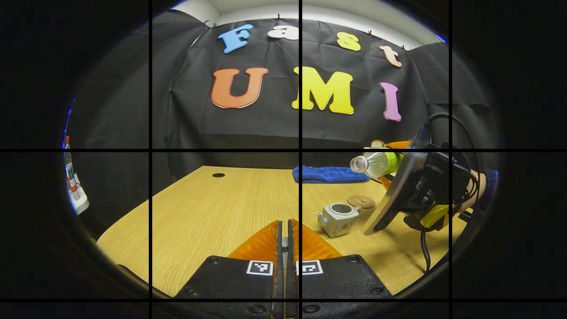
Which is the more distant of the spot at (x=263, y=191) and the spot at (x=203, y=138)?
the spot at (x=203, y=138)
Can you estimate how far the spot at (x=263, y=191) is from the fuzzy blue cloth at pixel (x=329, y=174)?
284 millimetres
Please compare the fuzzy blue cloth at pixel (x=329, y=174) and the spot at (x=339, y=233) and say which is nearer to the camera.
the spot at (x=339, y=233)
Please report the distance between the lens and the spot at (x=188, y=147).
661 millimetres
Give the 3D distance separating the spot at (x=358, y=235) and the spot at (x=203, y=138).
750 millimetres
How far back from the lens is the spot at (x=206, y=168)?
632 millimetres
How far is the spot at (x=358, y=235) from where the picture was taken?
221 millimetres
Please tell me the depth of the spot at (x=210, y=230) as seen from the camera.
217 millimetres
